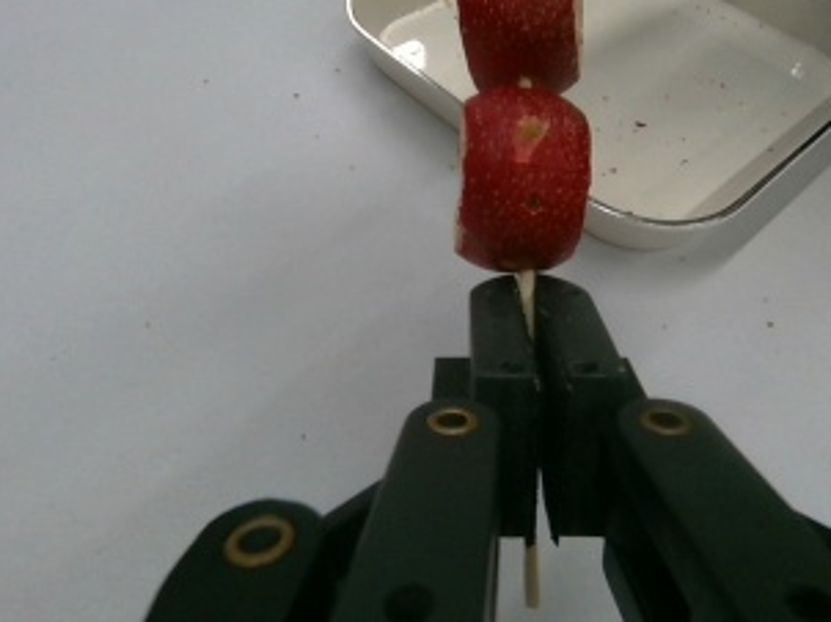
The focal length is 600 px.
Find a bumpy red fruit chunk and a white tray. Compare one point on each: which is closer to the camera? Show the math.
Bumpy red fruit chunk: pixel (524, 138), depth ≈ 7.6 cm
White tray: pixel (738, 59), depth ≈ 21.9 cm
Compare the depths: 7.6 < 21.9
Answer: bumpy red fruit chunk
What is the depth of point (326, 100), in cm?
19.9
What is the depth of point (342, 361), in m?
0.145
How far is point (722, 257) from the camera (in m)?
0.169
